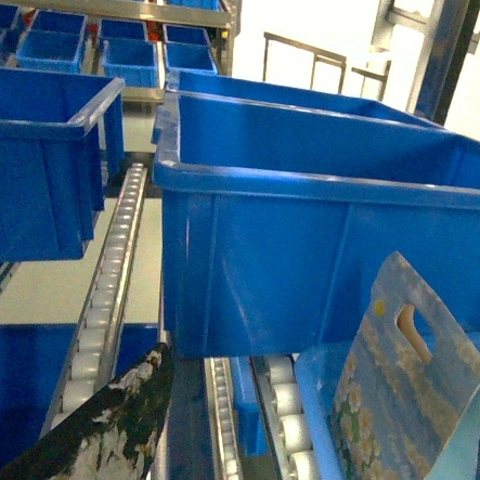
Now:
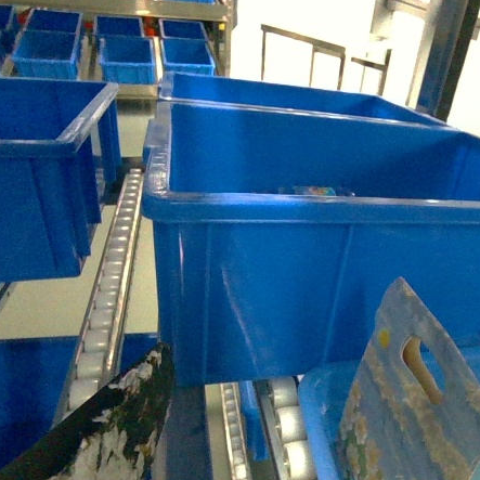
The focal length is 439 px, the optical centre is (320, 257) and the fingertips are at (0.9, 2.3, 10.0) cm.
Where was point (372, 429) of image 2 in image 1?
[365, 396]
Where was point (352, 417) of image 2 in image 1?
[347, 388]
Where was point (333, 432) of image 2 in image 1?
[327, 407]
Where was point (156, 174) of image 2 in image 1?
[166, 149]
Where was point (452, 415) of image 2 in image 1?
[442, 370]
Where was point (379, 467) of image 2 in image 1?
[372, 430]
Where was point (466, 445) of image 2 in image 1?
[454, 395]
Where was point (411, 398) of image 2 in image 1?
[404, 360]
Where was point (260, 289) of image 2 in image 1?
[262, 265]
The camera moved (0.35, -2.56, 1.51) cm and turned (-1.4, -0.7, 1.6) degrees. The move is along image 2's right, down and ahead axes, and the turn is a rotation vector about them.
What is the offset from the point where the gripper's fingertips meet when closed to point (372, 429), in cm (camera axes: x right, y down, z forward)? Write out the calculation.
Same point in image 1: (365, 396)
Lens distortion: small
Without the rotation = (365, 396) rotated by (1.4, 0.7, -1.6) degrees = (374, 383)
Disparity in y = 383 - 429 = -46 px
Pixels from centre = 383 - 257 = 126 px
Depth = (focal length * move down - pixels from centre * move ahead) / disparity = (439 * (-2.56) - 126 * 1.51) / (-46) = (-1123.84 - 190.26) / (-46) = -1314.1 / (-46) = 28.6 cm
Right of the camera = (x - centre x) * depth / focal length = (372 - 320) * 28.6 / 439 = 3.4 cm
Down from the camera = (y - centre y) * depth / focal length = (429 - 257) * 28.6 / 439 = 11.2 cm
From the fingertips = (right, down, depth) - fingertips = (3.4, 11.2, 28.6) - (0.9, 2.3, 10.0) = (2.5, 8.9, 18.6) cm
Between the fingers? no
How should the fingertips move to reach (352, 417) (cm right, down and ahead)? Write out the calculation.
Same point in image 1: (347, 388)
Lens distortion: small
Without the rotation = (347, 388) rotated by (1.4, 0.7, -1.6) degrees = (356, 376)
Disparity in y = 376 - 417 = -41 px
Pixels from centre = 376 - 257 = 119 px
Depth = (focal length * move down - pixels from centre * move ahead) / disparity = (439 * (-2.56) - 119 * 1.51) / (-41) = (-1123.84 - 179.69) / (-41) = -1303.53 / (-41) = 31.8 cm
Right of the camera = (x - centre x) * depth / focal length = (352 - 320) * 31.8 / 439 = 2.3 cm
Down from the camera = (y - centre y) * depth / focal length = (417 - 257) * 31.8 / 439 = 11.6 cm
From the fingertips = (right, down, depth) - fingertips = (2.3, 11.6, 31.8) - (0.9, 2.3, 10.0) = (1.4, 9.3, 21.8) cm
Between the fingers? no
